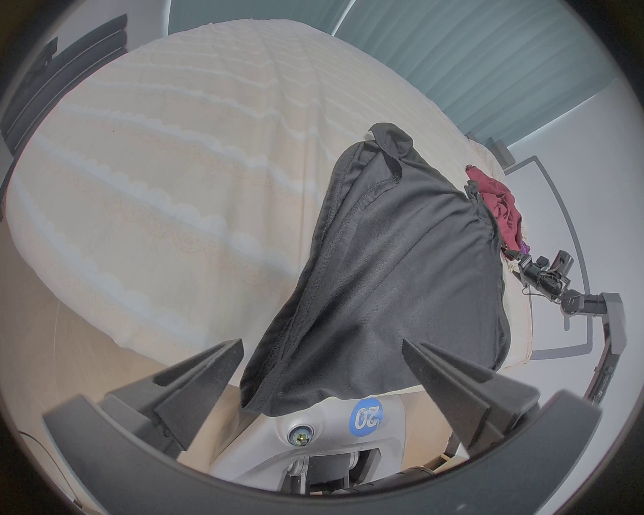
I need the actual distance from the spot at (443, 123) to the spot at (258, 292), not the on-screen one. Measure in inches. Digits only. 42
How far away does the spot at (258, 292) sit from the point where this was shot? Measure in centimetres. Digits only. 12
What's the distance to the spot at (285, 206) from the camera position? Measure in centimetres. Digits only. 15
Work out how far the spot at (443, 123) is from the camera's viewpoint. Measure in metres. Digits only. 0.62
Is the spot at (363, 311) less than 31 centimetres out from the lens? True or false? true
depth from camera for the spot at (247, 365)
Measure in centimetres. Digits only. 10
